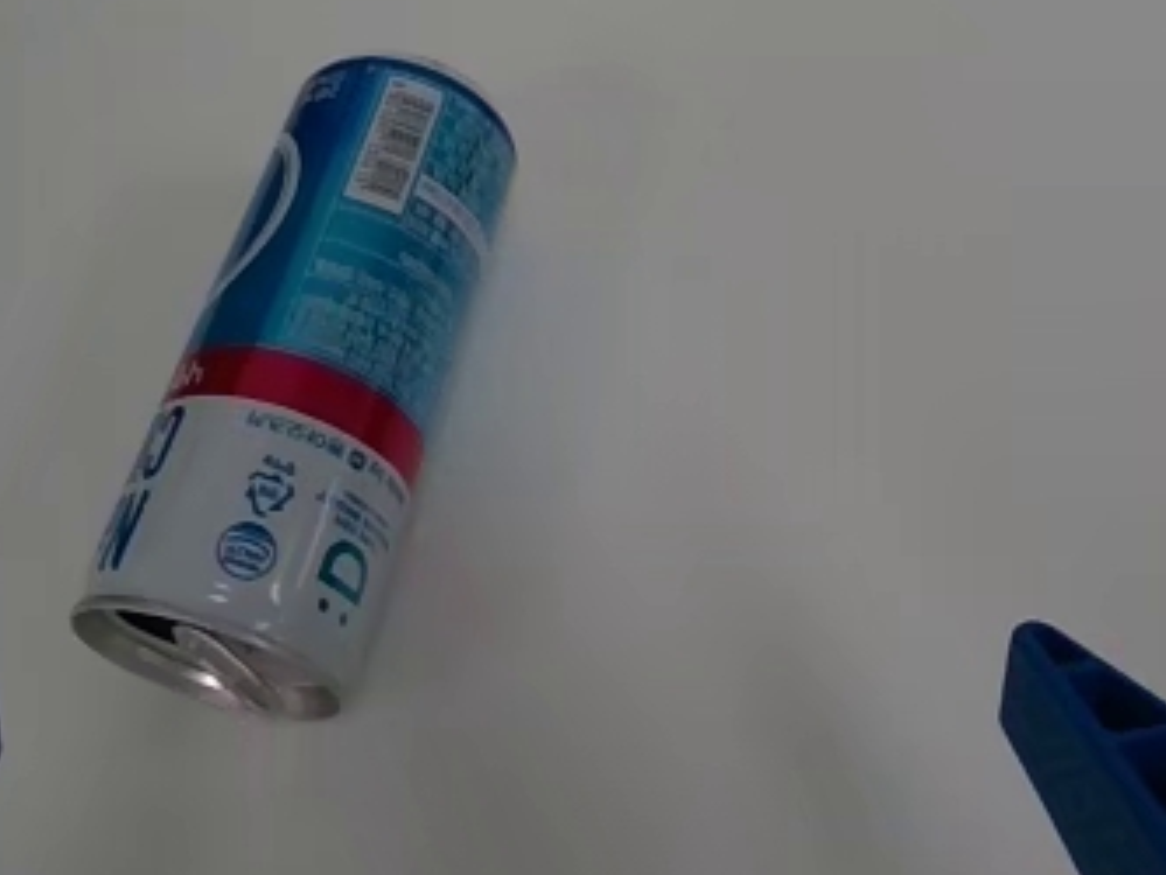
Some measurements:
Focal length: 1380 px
Does the can surpass 0.067 metres in width? Yes or no? No
Work out how long the can is. Report lengths in meters. A rough figure will do. Digits only. 0.14
